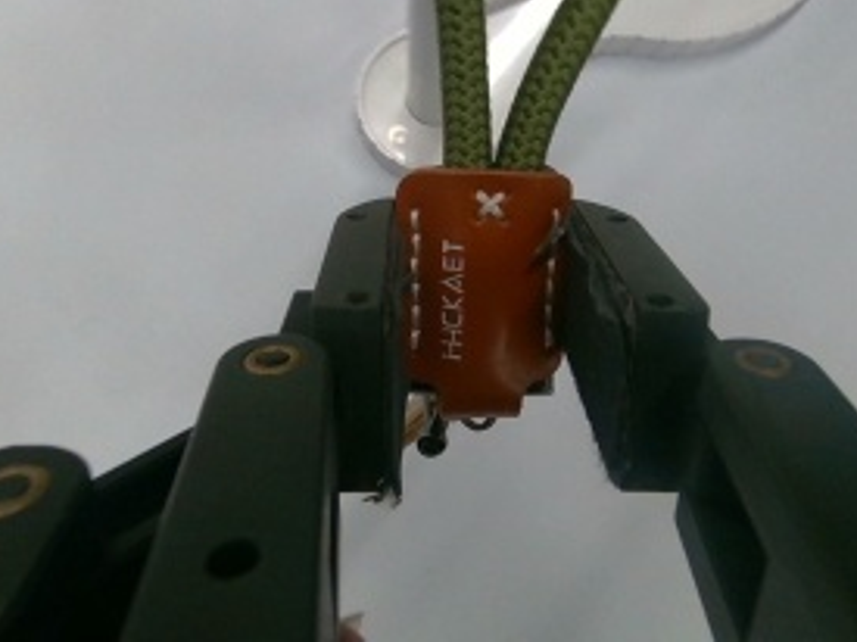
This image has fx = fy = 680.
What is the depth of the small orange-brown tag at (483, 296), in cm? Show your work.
Real size ≈ 3.7 cm
Opposite edges: (483, 172), (483, 416)
Size in the image = 416 - 172 = 244 px
Distance from the camera = focal length · real size / size in the image = 680 · 3.7 / 244 = 10.3 cm
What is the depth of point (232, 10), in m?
0.27
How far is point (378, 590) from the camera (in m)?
0.25
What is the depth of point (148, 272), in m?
0.25
